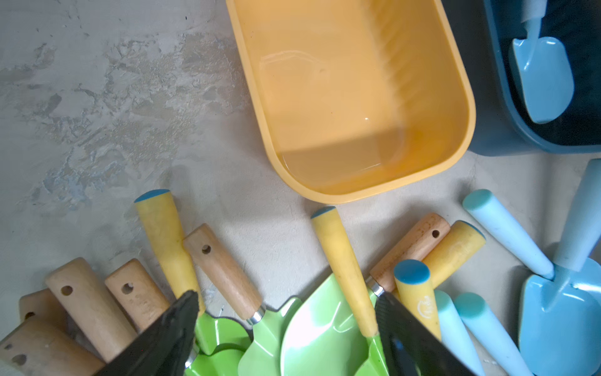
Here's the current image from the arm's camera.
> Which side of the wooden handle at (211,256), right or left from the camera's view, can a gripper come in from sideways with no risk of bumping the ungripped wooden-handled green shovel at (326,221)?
left
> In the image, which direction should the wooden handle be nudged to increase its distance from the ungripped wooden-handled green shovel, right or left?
left
